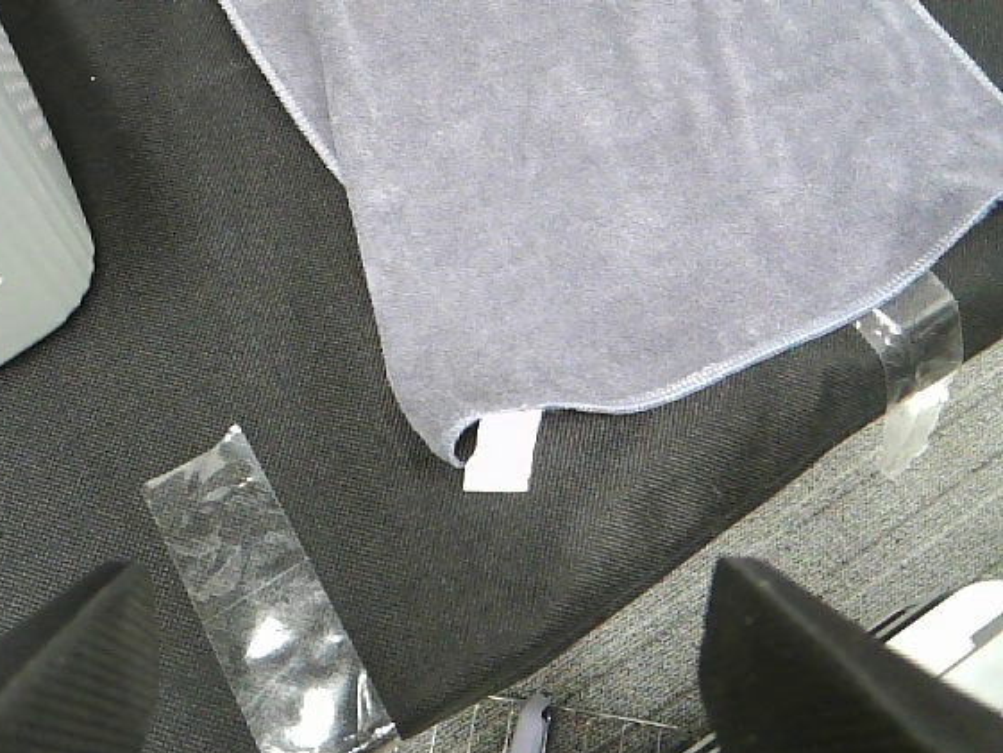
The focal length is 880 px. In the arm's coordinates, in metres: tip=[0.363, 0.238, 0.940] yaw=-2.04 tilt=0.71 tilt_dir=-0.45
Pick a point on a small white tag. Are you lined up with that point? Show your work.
Small white tag: at (499, 464)
Spot straight below the gripper: (424, 677)
Error right in the image ≈ 0.030 m
Error up in the image ≈ 0.080 m
Image right, in the arm's axes = (cos(yaw), sin(yaw)) = (cos(-2.04), sin(-2.04)) = (-0.452, -0.892)
Image up, in the arm's axes = (-sin(yaw), cos(yaw)) = (0.892, -0.452)
Move = error right · image right + error up · image up = 0.030 · (-0.452, -0.892) + 0.080 · (0.892, -0.452) = (0.058, -0.063) m
Target = tip + move = (0.363, 0.238) + (0.058, -0.063) = (0.421, 0.175) m
Length of the move = √(0.058² + (-0.063)²) = 0.086 m
Lined up (within 0.02 m)? 0.086 ≥ 0.02, so no
